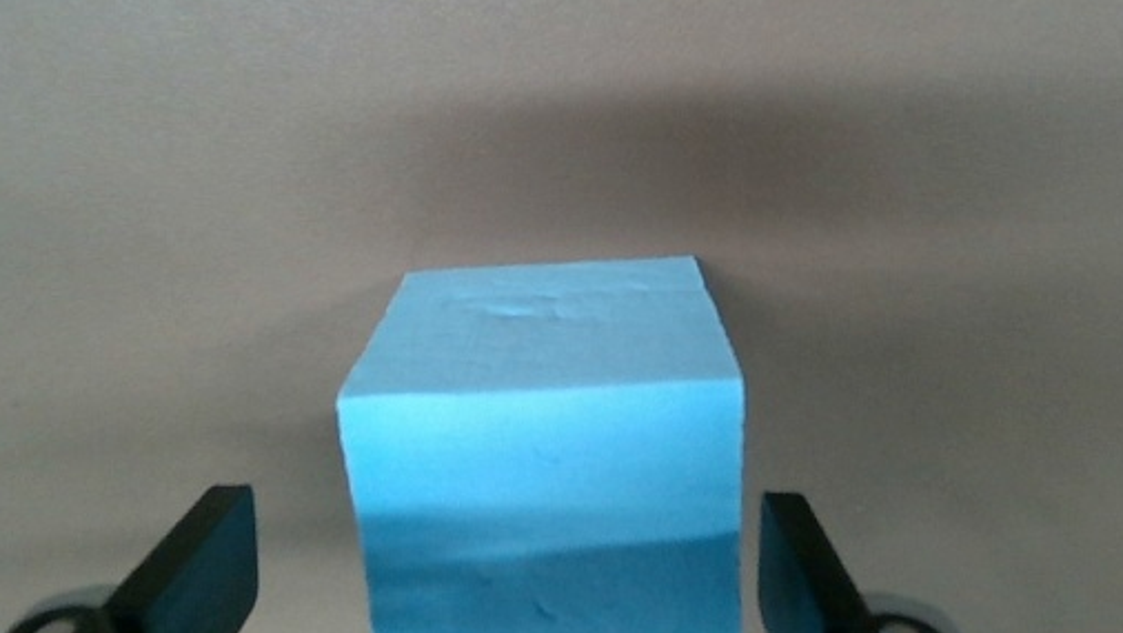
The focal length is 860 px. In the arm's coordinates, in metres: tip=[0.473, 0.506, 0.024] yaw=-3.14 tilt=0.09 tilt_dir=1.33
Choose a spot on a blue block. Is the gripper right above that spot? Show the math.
Blue block: at (544, 416)
Where the gripper would land: (515, 509)
Error right in the picture ≈ 0.008 m
Error up in the picture ≈ 0.035 m
Picture right, in the arm's axes = (cos(yaw), sin(yaw)) = (cos(-3.14), sin(-3.14)) = (-1.000, -0.002)
Picture up, in the arm's axes = (-sin(yaw), cos(yaw)) = (0.002, -1.000)
Move = error right · picture right + error up · picture up = 0.008 · (-1.000, -0.002) + 0.035 · (0.002, -1.000) = (-0.008, -0.035) m
New position = tip + move = (0.473, 0.506) + (-0.008, -0.035) = (0.465, 0.471) m
Length of the move = √((-0.008)² + (-0.035)²) = 0.036 m
Lined up (within 0.02 m)? 0.036 ≥ 0.02, so no
